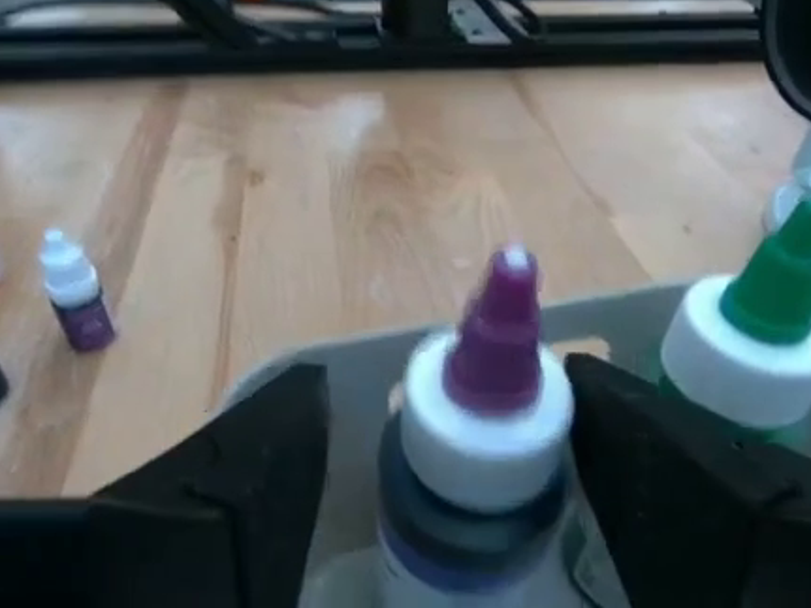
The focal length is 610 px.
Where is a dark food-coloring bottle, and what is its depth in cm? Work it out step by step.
Position in the image: (72, 277)
Edges: (50, 297), (98, 282)
Apparent size = √((98 - 50)² + (297 - 282)²) = 50 px
Real size ≈ 1.7 cm
Depth = focal length × real size / apparent size = 610 × 1.7 / 50 = 20.7 cm
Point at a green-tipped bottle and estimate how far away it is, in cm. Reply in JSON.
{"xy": [753, 345], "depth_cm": 10.5}
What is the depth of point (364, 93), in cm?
43.5
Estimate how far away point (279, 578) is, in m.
0.080
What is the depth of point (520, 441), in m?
0.083
